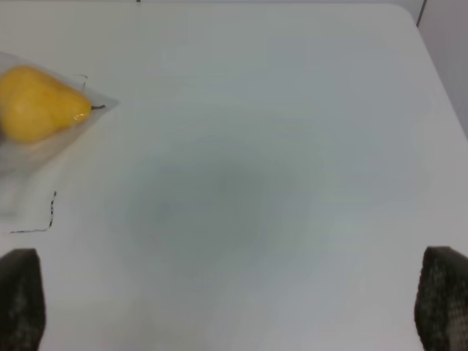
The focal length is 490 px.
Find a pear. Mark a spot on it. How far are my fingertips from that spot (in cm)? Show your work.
Where the fingertips would meet: at (231, 283), depth ≈ 12.0 cm
Pear: at (36, 103), depth ≈ 49.5 cm
Ahead = object depth - fingertip depth = 49.5 - 12.0 = 37.5 cm
Right of the fingertips ≈ -17.8 cm
Down from the fingertips ≈ -8.3 cm
Distance = √(ahead² + right² + down²) = √(37.5² + (-17.8)² + (-8.3)²) = 42.3 cm
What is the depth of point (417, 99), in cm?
56.9
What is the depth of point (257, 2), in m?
0.72
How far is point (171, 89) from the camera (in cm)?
58.8
